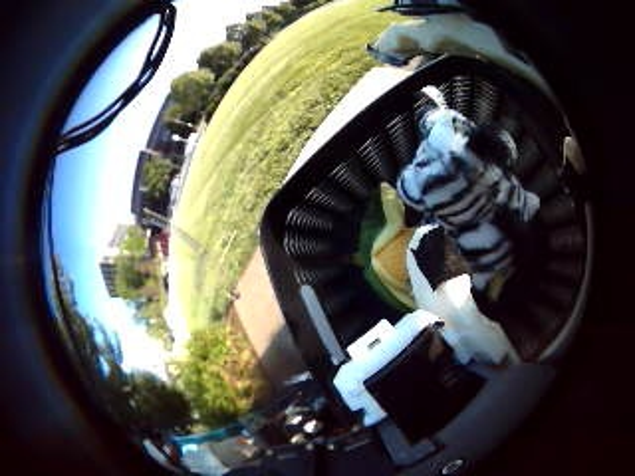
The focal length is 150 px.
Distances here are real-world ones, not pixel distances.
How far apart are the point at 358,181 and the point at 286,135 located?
1422 millimetres

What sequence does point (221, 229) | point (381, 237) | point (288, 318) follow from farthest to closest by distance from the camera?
point (221, 229) → point (381, 237) → point (288, 318)

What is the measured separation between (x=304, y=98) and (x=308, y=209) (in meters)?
1.660

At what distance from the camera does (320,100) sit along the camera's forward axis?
3.392ft

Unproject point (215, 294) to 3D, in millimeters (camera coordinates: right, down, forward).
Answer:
(-1681, 1000, 2099)

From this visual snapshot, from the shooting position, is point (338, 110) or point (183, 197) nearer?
point (338, 110)

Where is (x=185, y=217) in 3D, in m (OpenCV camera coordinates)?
(-3.939, -0.519, 3.592)

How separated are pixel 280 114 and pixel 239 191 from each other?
3.527ft

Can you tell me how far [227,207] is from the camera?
198.8 centimetres

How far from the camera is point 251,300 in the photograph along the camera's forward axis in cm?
143.6

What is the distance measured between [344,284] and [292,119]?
1591 mm

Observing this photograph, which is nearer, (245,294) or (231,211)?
(245,294)

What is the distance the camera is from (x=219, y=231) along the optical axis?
2122 mm

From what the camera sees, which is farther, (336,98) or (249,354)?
(249,354)

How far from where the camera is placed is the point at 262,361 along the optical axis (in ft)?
4.221

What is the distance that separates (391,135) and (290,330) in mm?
232

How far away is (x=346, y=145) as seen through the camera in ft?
0.445

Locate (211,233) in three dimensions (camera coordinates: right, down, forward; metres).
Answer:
(-1.918, -0.025, 2.398)

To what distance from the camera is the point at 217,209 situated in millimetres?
2309

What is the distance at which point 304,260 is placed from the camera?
201 mm

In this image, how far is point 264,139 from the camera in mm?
1524

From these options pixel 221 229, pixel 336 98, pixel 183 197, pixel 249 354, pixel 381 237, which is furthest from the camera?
pixel 183 197

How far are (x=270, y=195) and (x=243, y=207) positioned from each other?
562 mm
